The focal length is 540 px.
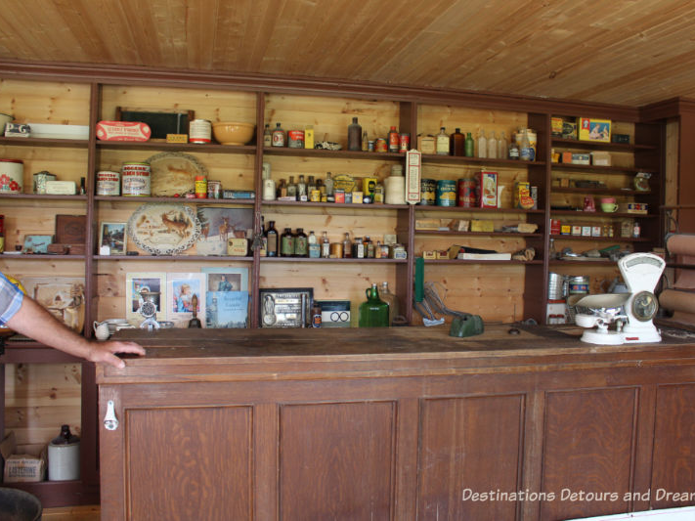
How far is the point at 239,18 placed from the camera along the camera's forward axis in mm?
2853

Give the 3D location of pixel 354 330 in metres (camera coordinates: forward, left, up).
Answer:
(2.66, -0.03, -0.34)

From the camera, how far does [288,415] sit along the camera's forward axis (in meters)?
2.08

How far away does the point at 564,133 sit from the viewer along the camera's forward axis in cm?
431

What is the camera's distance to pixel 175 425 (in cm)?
201

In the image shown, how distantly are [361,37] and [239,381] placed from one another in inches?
81.6

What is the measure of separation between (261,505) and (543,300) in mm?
2949

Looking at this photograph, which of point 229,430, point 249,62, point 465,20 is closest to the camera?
point 229,430

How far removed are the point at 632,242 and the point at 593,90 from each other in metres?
1.40

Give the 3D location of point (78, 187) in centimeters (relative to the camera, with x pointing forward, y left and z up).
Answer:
(380, 186, 51)

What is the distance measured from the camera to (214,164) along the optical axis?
3975mm

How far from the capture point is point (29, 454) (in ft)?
12.4

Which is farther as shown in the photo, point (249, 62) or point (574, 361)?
point (249, 62)

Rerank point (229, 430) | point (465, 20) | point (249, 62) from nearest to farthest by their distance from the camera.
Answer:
1. point (229, 430)
2. point (465, 20)
3. point (249, 62)

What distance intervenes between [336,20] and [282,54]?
0.62 metres

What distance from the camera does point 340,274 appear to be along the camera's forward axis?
4.16m

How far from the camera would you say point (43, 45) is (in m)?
3.27

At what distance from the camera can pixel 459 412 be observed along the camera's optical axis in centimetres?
222

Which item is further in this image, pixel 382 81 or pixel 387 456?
pixel 382 81

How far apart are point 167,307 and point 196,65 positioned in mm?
1679

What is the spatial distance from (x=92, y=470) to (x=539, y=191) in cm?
378

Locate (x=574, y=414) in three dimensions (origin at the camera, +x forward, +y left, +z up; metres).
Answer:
(2.35, -0.98, -0.67)

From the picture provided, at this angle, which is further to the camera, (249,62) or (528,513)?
(249,62)
